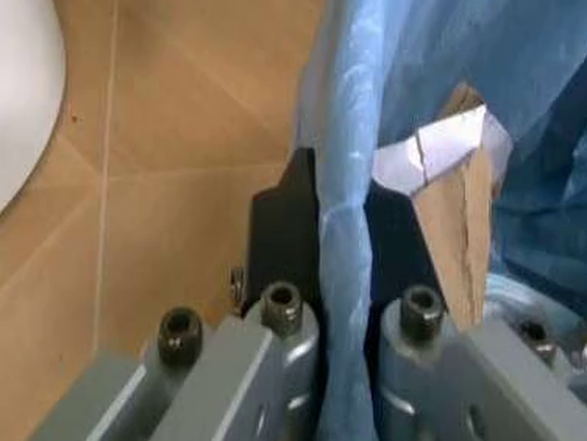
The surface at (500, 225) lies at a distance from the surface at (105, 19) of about 0.474 metres.
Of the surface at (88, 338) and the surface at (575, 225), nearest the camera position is the surface at (575, 225).
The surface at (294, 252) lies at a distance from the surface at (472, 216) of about 0.077 metres.
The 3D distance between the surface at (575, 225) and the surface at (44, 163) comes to 0.454 metres.
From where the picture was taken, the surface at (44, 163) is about 0.488 metres away.
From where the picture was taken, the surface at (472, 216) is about 0.156 metres away.
